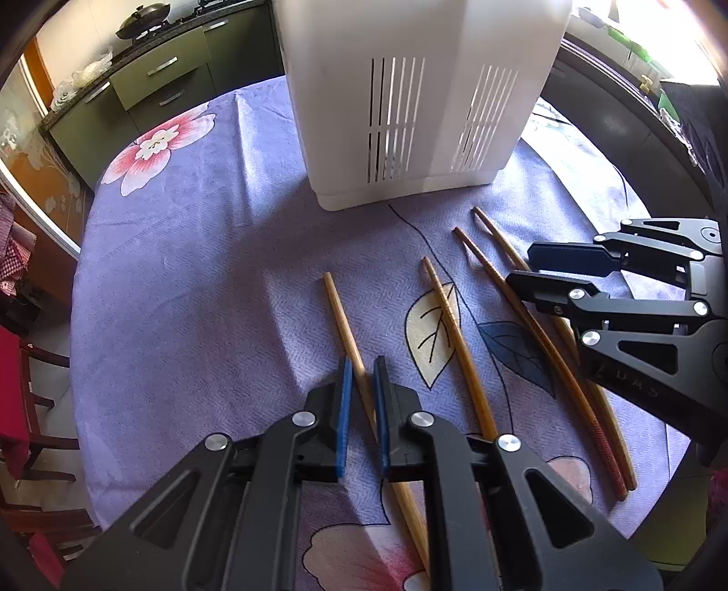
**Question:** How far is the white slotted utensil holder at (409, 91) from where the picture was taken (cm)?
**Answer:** 9.7 centimeters

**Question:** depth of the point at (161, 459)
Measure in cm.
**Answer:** 10.5 centimeters

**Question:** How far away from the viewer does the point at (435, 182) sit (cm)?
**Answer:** 16.4 centimeters

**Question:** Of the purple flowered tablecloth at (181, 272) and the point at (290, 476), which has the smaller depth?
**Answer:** the point at (290, 476)

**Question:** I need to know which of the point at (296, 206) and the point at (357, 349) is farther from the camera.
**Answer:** the point at (296, 206)

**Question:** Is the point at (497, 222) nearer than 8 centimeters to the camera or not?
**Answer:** nope

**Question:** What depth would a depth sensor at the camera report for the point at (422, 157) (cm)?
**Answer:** 13.9 centimeters

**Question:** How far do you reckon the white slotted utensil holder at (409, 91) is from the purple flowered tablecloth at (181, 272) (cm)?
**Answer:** 16.3 centimeters

